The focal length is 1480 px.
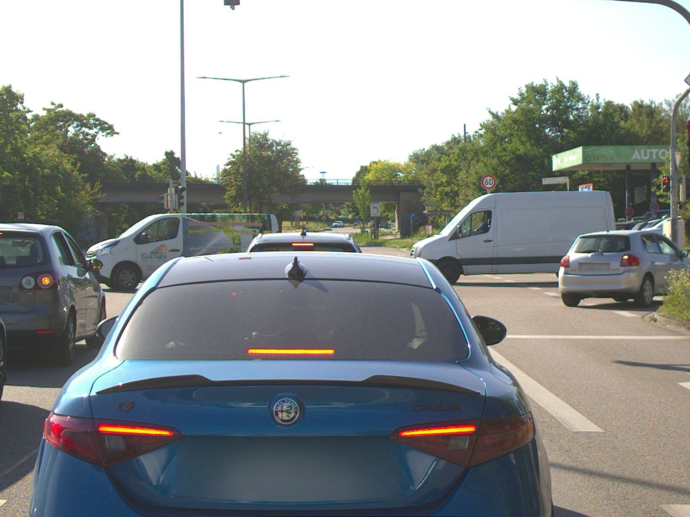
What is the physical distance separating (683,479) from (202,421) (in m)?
5.31

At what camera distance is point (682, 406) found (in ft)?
43.3

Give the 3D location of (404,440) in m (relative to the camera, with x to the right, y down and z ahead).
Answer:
(0.18, 0.56, 4.59)

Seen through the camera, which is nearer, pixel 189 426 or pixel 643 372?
pixel 189 426

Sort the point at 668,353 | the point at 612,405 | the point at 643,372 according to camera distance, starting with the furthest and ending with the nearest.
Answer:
1. the point at 668,353
2. the point at 643,372
3. the point at 612,405

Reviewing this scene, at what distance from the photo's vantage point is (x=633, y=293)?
28.4 metres

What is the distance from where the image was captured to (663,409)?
12.8 meters

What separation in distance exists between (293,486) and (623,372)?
12.2 m

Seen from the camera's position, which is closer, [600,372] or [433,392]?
[433,392]

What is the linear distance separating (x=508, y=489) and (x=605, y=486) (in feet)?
14.9

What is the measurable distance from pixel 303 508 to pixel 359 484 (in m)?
0.19

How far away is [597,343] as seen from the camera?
20.0 metres

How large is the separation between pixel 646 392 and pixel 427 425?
10.2 metres

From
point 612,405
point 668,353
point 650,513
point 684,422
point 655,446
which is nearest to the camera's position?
point 650,513

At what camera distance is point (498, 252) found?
41.7 metres

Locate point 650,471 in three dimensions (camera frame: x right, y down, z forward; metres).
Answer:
(1.96, 1.36, 9.47)

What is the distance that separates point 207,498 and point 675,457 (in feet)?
20.6

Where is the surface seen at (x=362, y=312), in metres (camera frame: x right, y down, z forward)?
(0.06, 0.19, 5.24)

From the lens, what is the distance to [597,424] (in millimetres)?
11715

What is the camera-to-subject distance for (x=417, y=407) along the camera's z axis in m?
4.58

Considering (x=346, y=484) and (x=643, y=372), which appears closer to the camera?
(x=346, y=484)

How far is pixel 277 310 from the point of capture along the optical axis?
4.99 m

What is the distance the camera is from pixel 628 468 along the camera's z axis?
9605 mm
